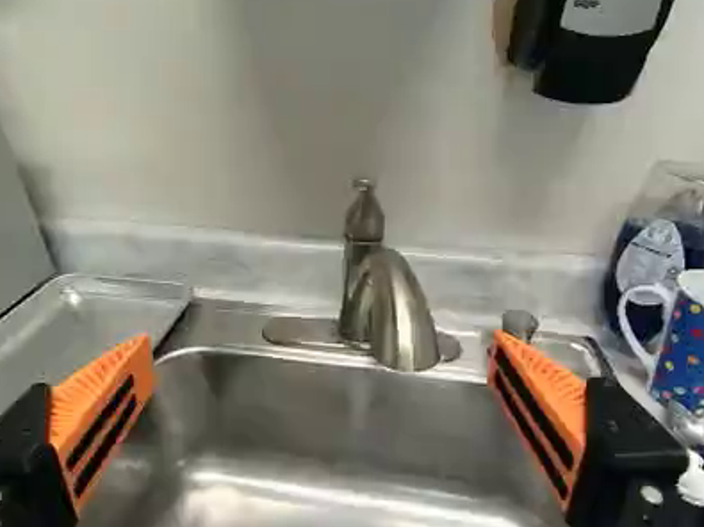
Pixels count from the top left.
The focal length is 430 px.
The front-to-back separation from the surface at column 685, row 186 back to the surface at column 241, row 494 is 8.7 centimetres.
The front-to-back separation from the surface at column 384, row 349 back to the surface at column 75, row 237 is 31.7 centimetres.
The depth of the surface at column 54, row 264 is 64.8 centimetres.
From where the picture was taken, the surface at column 248, row 232 is about 63.0 centimetres away.
Between the surface at column 248, row 232 and the surface at column 384, row 349, the distance is 38.0 centimetres.
Measured point to point, the surface at column 685, row 186 and the surface at column 75, row 237 are 82.1 centimetres apart.
The distance between the lens and the surface at column 517, row 474 is 55.3 centimetres.
